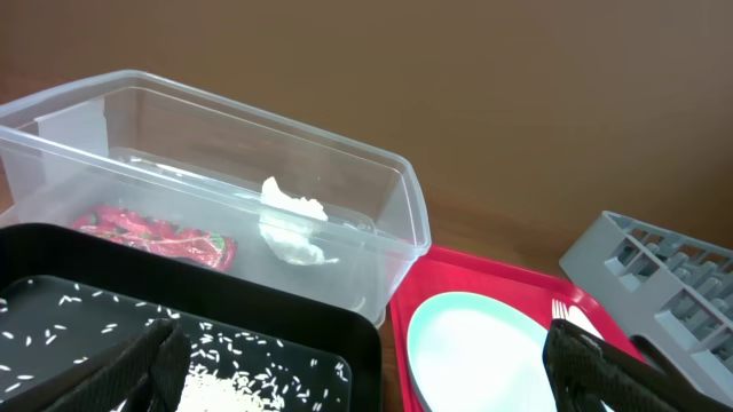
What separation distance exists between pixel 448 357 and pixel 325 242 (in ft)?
0.528

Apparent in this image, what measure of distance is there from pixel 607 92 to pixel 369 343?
1.813 feet

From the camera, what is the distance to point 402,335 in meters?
0.337

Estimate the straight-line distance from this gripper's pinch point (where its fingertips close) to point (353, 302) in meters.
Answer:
0.217

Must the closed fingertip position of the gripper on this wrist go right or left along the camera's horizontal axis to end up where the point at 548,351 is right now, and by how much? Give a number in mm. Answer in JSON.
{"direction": "right", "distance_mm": 47}

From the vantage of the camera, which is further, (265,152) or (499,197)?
(499,197)

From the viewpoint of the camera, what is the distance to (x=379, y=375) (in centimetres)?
25.2

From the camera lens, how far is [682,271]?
56.1 cm

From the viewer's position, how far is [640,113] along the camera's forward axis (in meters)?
0.591

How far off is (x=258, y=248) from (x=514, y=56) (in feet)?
1.551

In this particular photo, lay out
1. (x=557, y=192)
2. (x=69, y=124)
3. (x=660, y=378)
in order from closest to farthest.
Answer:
(x=660, y=378)
(x=69, y=124)
(x=557, y=192)

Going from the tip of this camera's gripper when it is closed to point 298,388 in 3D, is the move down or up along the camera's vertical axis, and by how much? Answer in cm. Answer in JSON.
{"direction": "down", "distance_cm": 9.4}

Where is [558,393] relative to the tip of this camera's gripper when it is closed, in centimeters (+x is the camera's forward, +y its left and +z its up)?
(-0.7, -4.7, -1.1)

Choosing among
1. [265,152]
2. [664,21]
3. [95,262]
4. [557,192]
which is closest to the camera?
[95,262]

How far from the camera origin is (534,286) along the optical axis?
0.488 meters

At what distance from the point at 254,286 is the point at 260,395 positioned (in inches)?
2.88

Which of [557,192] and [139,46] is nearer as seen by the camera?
[139,46]

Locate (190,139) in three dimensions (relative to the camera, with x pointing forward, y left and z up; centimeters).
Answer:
(41.2, 19.7, 7.6)

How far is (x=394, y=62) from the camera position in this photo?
546 millimetres

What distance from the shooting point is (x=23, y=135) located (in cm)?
23.0

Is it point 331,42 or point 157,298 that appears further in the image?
point 331,42

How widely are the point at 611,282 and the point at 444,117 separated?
329 mm

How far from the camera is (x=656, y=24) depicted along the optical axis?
52.7 cm

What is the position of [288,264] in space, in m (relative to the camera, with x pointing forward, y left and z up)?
(0.287, 0.062, -0.045)

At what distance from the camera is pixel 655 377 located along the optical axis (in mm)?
64

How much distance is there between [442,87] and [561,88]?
0.608ft

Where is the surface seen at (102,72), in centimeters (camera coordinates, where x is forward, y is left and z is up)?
(54.6, 39.4, 20.0)
